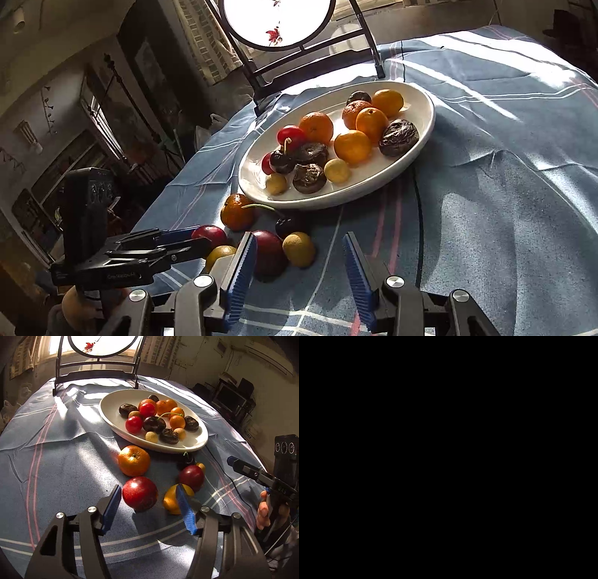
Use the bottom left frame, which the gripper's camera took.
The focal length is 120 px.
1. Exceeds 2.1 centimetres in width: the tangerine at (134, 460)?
yes
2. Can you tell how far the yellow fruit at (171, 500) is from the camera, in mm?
120
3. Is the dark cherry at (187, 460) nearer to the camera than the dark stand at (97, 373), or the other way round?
dark cherry
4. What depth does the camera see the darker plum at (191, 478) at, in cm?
14.1
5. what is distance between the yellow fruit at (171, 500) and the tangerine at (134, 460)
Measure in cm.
6.5
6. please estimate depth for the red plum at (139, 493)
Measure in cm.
10.9
